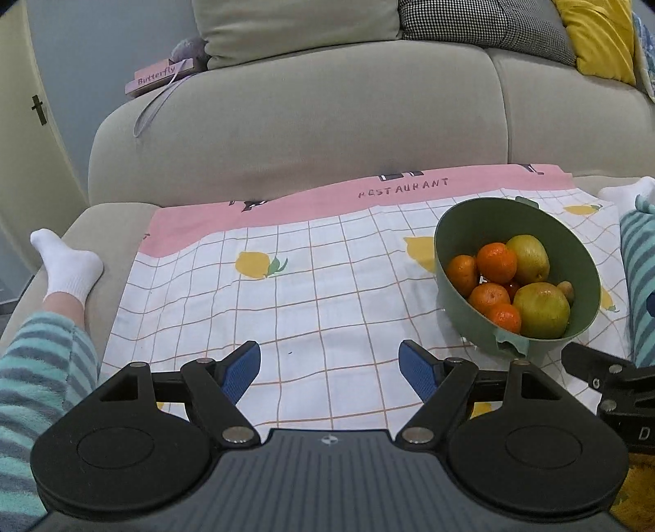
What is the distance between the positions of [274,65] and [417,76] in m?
0.284

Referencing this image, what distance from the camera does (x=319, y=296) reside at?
36.4 cm

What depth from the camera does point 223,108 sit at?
51.0 cm

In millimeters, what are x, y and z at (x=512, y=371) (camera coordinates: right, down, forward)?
(60, 33, 83)

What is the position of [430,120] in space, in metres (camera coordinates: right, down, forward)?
(0.200, -0.298, 0.524)

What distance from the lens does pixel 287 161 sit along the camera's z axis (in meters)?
0.553

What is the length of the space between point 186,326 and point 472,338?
0.337 metres

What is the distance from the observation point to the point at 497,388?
0.086 metres

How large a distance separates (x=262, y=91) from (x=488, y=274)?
1.649 feet

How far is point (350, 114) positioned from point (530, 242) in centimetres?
39.6

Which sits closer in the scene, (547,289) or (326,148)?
(547,289)

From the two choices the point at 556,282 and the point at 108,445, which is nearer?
the point at 108,445

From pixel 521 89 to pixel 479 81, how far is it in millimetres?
115

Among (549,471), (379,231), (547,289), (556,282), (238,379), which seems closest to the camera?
(549,471)

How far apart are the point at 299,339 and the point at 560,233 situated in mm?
335

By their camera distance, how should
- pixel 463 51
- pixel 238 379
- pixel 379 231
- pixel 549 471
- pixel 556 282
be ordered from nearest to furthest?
pixel 549 471, pixel 238 379, pixel 556 282, pixel 379 231, pixel 463 51

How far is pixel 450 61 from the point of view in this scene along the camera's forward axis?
0.484 m

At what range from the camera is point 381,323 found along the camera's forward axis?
32.1 cm

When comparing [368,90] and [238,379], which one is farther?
[368,90]

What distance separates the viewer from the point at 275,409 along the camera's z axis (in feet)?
0.878

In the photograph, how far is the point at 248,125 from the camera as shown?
52.4cm

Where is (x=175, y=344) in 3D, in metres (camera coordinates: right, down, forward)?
(-0.196, 0.093, 0.346)

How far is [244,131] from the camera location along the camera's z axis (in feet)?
1.732
